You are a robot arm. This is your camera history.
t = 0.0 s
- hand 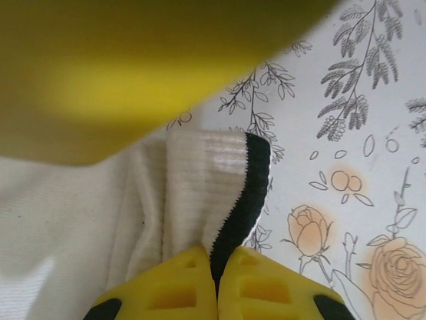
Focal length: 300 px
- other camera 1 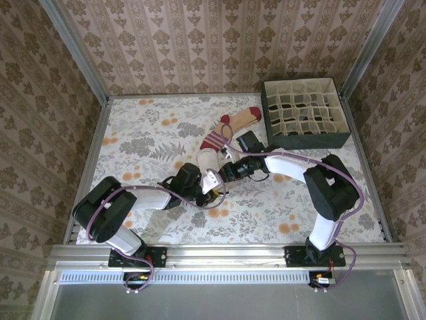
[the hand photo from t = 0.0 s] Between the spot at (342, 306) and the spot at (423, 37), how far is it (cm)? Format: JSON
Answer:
{"result_cm": 16.3}
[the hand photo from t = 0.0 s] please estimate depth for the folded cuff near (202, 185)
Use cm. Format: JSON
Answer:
{"result_cm": 9.3}
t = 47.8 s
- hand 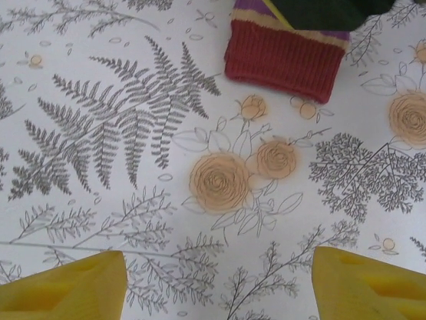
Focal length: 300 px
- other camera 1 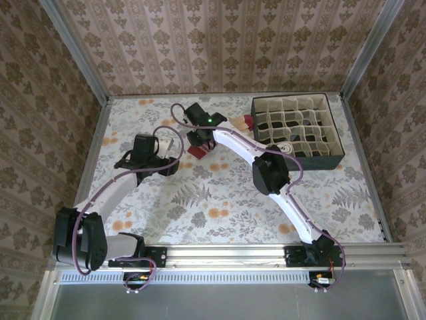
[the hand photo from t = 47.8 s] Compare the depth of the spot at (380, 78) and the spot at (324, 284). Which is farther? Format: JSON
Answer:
{"result": "spot at (380, 78)"}
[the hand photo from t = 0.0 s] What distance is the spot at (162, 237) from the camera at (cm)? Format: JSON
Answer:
{"result_cm": 9.7}
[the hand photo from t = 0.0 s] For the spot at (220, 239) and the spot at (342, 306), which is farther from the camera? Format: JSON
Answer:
{"result": "spot at (220, 239)"}
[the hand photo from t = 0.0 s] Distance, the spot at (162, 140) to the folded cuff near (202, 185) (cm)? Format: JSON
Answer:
{"result_cm": 3.1}
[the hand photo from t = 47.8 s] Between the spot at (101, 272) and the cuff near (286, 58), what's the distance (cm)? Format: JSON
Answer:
{"result_cm": 18.2}
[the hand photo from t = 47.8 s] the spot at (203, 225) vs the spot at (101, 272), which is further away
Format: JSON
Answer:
{"result": "spot at (203, 225)"}
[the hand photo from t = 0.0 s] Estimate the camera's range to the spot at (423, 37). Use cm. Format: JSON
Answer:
{"result_cm": 15.9}
